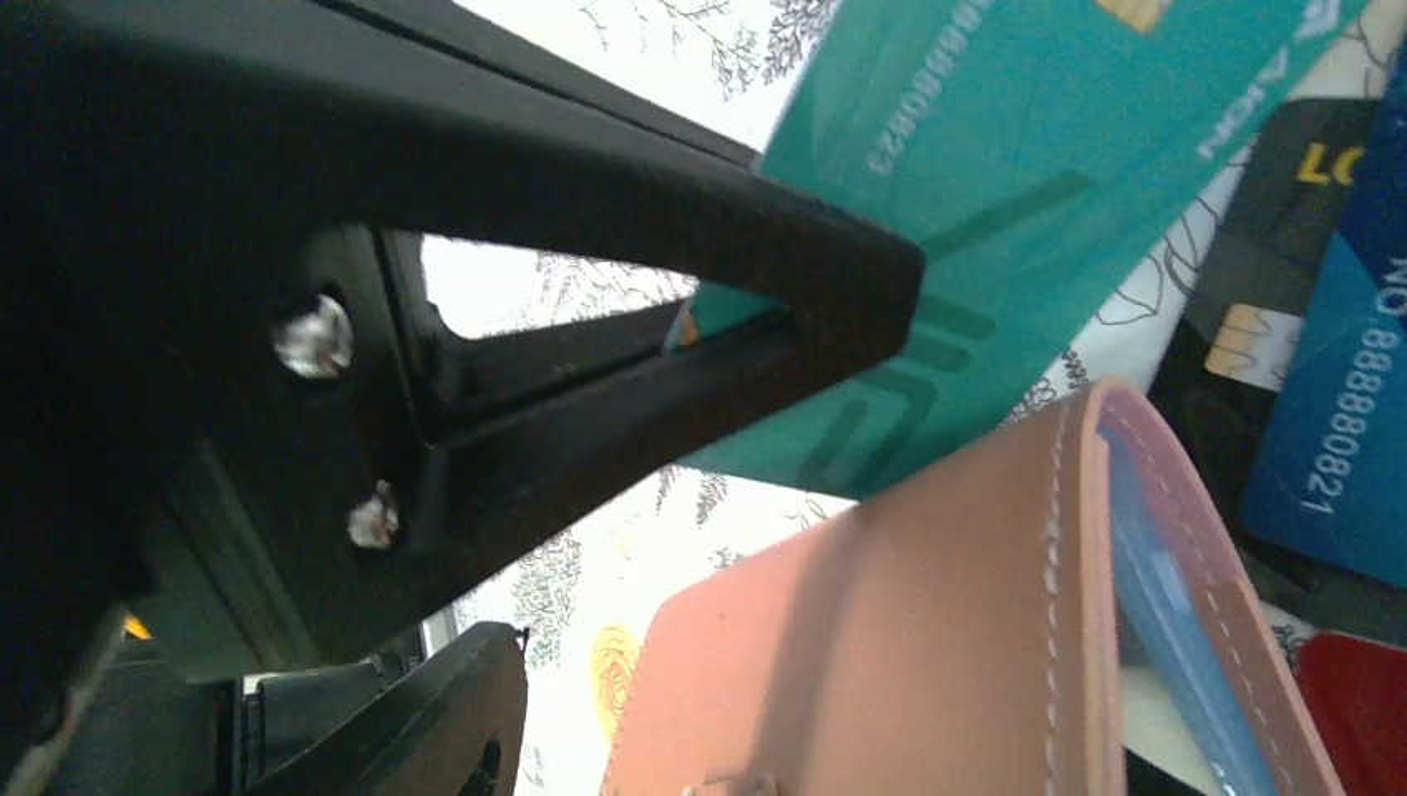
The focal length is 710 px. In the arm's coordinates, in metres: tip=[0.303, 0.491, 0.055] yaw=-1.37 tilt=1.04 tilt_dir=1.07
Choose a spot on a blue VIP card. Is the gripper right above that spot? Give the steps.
Blue VIP card: at (1326, 493)
Spot straight below the gripper: (720, 657)
Gap right in the picture ≈ 0.056 m
Gap up in the picture ≈ 0.021 m
Picture right, in the arm's axes = (cos(yaw), sin(yaw)) = (cos(-1.37), sin(-1.37)) = (0.199, -0.980)
Picture up, in the arm's axes = (-sin(yaw), cos(yaw)) = (0.980, 0.199)
Move = gap right × picture right + gap up × picture up = 0.056 × (0.199, -0.980) + 0.021 × (0.980, 0.199) = (0.032, -0.051) m
Target = tip + move = (0.303, 0.491) + (0.032, -0.051) = (0.335, 0.440) m
Length of the move = √(0.032² + (-0.051)²) = 0.060 m
Lined up (within 0.02 m)? 0.060 ≥ 0.02, so no
